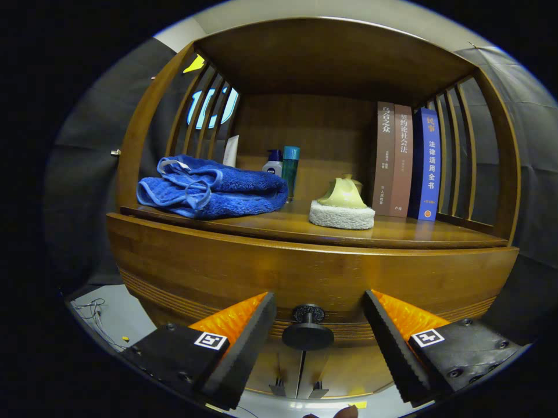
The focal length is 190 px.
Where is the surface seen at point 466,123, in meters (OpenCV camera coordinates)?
(0.331, -0.198, 0.184)

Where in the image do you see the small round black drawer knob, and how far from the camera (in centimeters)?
[308, 332], 9.8 centimeters

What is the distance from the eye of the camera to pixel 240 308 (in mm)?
113

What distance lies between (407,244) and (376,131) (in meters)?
0.282

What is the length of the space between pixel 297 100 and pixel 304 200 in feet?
1.143

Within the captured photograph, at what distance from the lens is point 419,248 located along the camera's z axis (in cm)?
13.1

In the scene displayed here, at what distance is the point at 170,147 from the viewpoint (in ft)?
0.954

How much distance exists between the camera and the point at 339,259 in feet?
0.417

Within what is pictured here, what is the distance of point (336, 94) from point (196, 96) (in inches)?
15.21

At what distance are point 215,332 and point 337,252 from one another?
10.3cm

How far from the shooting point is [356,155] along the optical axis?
0.470 meters

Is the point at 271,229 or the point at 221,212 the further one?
the point at 221,212

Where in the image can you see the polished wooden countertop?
(408,232)

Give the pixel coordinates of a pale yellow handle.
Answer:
(342,201)

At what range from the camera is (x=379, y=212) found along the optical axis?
1.044ft

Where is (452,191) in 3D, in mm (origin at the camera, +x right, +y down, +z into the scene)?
(325, -45, 250)

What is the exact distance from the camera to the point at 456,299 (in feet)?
0.342

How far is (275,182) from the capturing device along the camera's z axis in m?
0.286

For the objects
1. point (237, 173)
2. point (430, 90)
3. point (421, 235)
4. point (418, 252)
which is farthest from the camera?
point (430, 90)

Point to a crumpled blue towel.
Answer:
(210, 187)

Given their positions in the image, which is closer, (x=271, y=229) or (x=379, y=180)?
(x=271, y=229)
